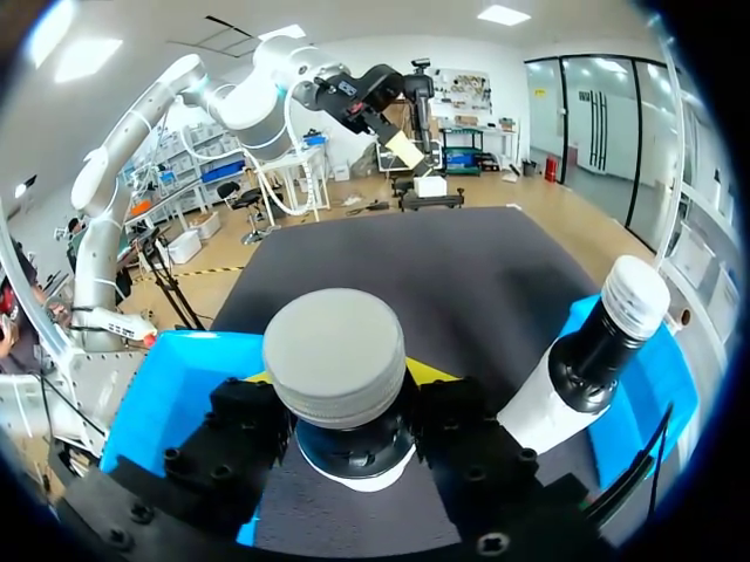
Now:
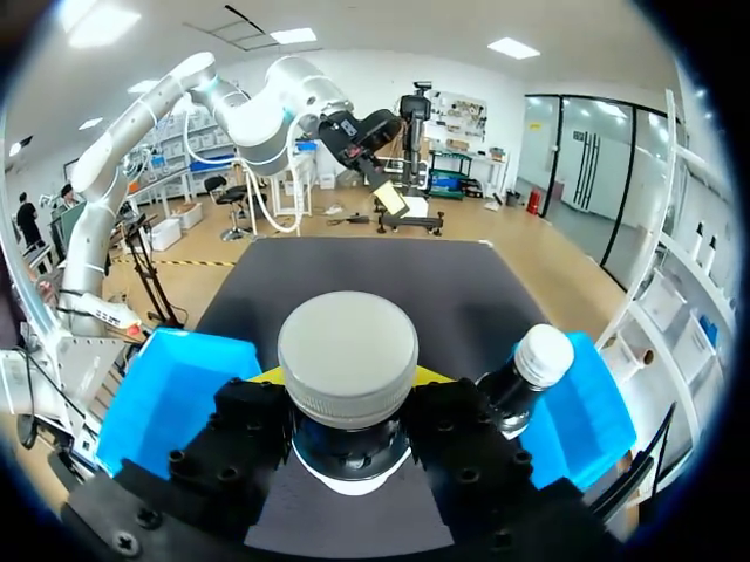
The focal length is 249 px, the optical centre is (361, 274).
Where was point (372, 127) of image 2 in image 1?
[372, 82]
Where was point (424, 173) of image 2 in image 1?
[438, 153]
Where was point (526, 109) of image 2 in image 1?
[528, 76]
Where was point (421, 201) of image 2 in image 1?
[439, 180]
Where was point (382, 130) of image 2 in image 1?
[384, 85]
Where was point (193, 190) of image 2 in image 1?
[208, 200]
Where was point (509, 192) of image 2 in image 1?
[525, 162]
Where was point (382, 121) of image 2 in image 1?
[382, 75]
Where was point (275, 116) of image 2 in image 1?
[269, 96]
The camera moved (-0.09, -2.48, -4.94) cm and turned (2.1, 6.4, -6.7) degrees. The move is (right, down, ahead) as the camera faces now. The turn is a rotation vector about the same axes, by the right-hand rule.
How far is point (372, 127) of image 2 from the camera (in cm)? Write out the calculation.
In image 1: (372, 82)
Lens distortion: too large to triangulate
Depth by eye ≈ 30.9 cm
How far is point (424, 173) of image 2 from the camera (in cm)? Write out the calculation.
In image 1: (438, 153)
Lens distortion: too large to triangulate
Depth by eye ≈ 329.4 cm
